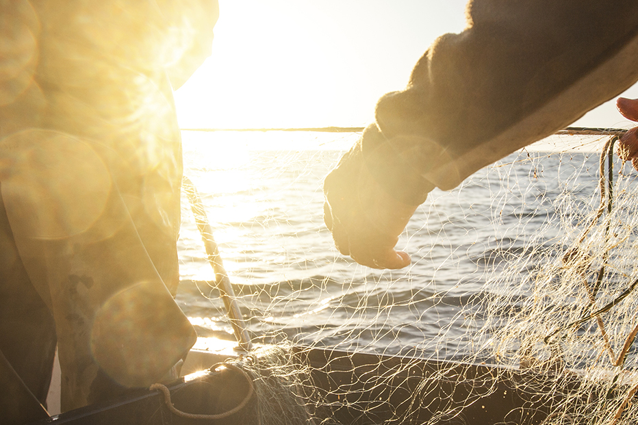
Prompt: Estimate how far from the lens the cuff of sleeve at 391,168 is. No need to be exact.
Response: 64 cm

